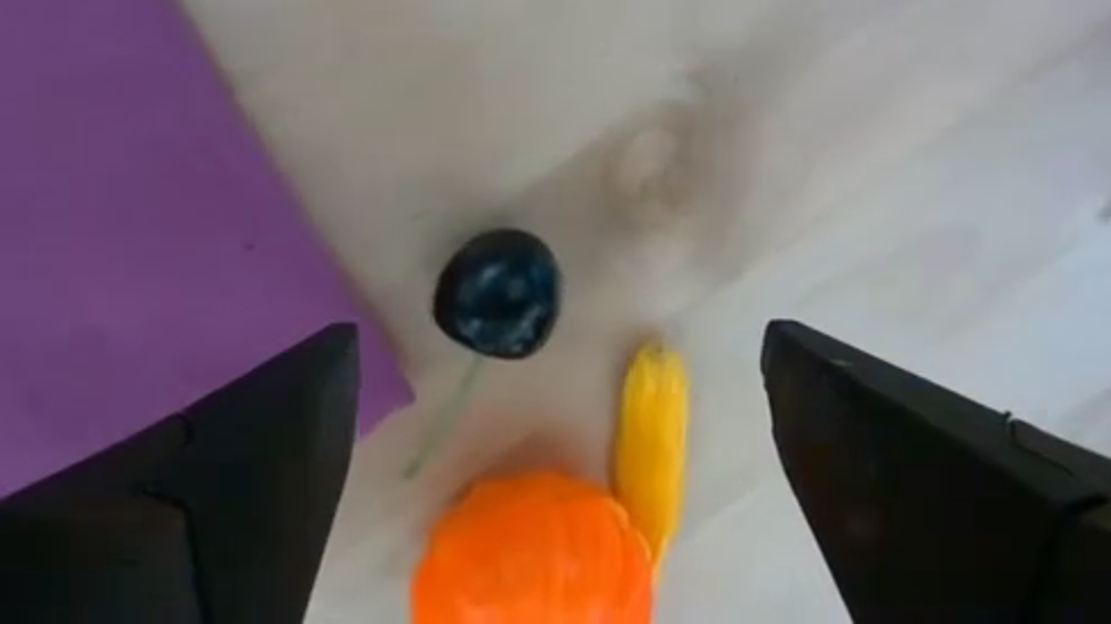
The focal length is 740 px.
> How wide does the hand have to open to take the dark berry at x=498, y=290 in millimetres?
24 millimetres
